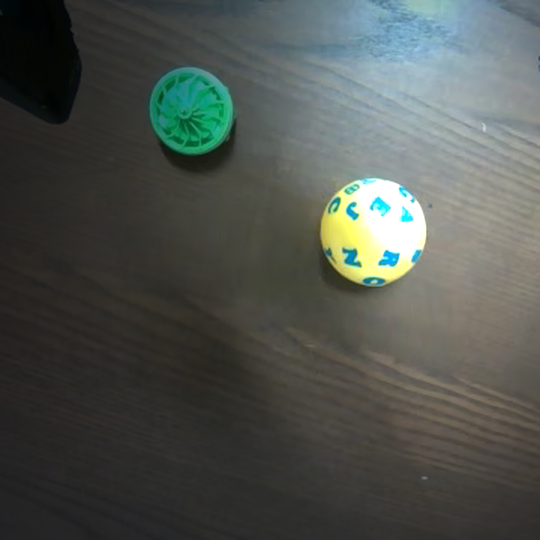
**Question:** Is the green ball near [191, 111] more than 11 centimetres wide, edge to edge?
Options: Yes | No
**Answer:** No

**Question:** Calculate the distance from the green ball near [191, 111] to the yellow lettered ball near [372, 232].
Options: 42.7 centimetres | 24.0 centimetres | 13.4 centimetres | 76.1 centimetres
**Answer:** 13.4 centimetres

